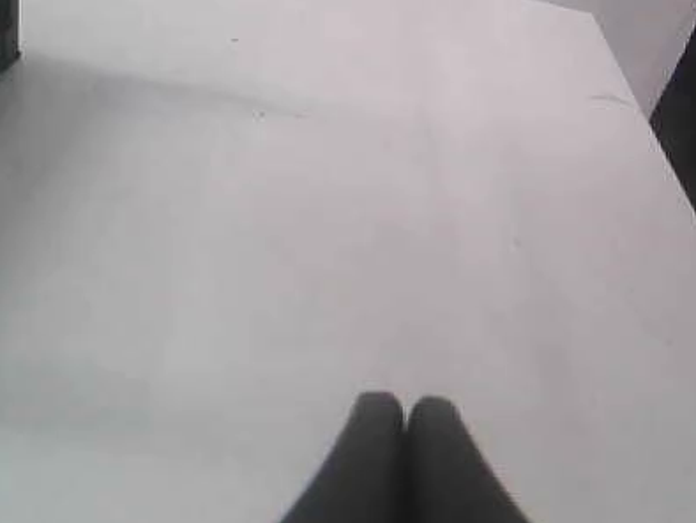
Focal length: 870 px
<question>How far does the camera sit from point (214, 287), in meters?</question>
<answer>Maybe 0.374 m.</answer>
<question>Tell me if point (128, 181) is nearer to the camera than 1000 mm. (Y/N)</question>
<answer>Y</answer>
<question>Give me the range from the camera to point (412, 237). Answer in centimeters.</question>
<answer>That's 43.1 cm.</answer>
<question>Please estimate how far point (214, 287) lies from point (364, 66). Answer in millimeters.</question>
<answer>That's roughly 242 mm.</answer>
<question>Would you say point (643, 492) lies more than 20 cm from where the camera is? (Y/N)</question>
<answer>Y</answer>
